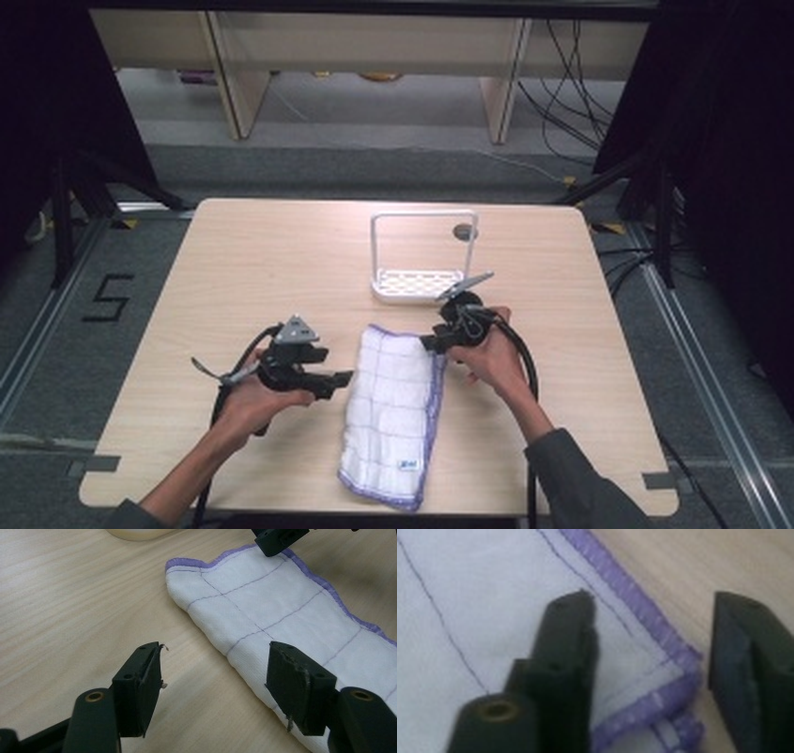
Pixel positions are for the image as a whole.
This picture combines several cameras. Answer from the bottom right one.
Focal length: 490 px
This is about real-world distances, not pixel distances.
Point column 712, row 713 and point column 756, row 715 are 0.9 inches apart.
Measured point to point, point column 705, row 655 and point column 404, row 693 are 2.6 inches apart.
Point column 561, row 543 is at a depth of 4.4 inches.
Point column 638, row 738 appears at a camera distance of 3.7 inches.
